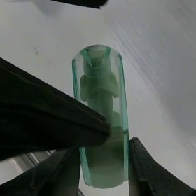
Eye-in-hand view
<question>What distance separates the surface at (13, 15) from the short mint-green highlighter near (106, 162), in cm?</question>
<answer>Just about 25.2 cm.</answer>
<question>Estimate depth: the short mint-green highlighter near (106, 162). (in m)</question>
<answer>That's 0.125 m.</answer>
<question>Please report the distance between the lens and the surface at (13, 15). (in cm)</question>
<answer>Close to 32.1 cm.</answer>
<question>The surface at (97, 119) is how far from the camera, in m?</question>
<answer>That's 0.092 m.</answer>
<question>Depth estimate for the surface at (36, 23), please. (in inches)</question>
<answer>Somewhere near 12.1 in.</answer>
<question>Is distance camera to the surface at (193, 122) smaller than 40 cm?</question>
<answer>Yes.</answer>
